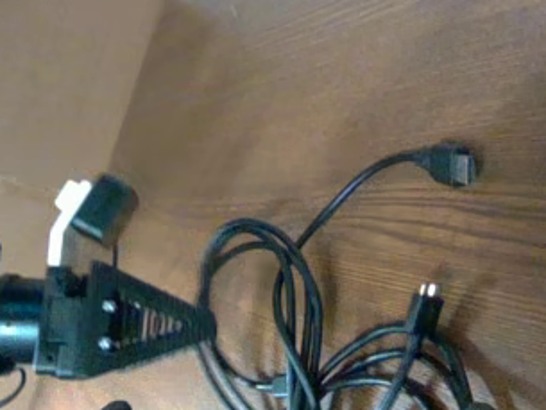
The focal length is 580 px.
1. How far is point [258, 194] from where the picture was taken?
Roughly 50.2 cm
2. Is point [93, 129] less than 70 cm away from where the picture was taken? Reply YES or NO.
NO
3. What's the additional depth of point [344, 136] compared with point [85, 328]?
Roughly 9.1 cm
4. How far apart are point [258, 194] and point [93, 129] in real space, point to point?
Roughly 59.8 cm
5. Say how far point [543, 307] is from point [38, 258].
Roughly 88.3 cm
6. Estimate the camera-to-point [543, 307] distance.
Roughly 24.1 cm
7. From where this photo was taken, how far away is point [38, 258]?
Roughly 96.7 cm
